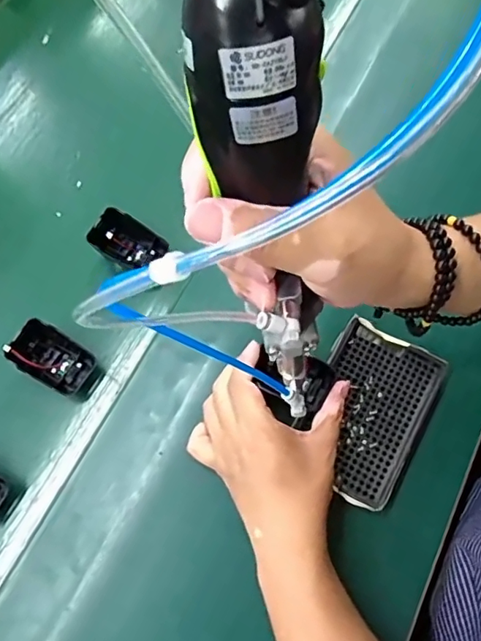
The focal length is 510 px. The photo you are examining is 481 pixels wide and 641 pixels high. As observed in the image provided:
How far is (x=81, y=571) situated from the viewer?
1.330ft

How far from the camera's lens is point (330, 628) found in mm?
332

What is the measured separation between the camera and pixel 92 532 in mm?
416

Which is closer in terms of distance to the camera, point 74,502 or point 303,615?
point 303,615

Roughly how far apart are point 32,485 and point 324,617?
262mm

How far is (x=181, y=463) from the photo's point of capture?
43.5 cm

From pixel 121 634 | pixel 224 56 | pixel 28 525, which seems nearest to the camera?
pixel 224 56

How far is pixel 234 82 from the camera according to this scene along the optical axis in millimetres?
166

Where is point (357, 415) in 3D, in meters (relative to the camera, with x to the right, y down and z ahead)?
(0.101, 0.082, 0.434)

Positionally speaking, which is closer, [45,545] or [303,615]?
[303,615]

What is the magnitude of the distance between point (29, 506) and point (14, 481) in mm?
32

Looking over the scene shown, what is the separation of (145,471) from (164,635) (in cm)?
12.3

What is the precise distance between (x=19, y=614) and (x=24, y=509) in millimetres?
79

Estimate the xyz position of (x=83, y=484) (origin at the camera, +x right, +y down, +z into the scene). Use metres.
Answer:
(-0.129, 0.137, 0.428)

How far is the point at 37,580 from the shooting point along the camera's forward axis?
40.2cm

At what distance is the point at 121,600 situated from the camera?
39.8 cm

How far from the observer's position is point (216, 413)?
0.415 meters

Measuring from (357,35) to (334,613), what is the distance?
1.938 feet

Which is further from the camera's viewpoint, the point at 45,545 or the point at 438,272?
the point at 45,545

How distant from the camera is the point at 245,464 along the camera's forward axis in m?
0.378

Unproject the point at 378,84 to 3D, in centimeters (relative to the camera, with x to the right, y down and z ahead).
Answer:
(15.5, -26.2, 56.9)

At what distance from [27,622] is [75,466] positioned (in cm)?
11.8

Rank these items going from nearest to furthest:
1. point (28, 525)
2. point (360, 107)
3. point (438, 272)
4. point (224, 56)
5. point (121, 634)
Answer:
point (224, 56)
point (438, 272)
point (121, 634)
point (28, 525)
point (360, 107)
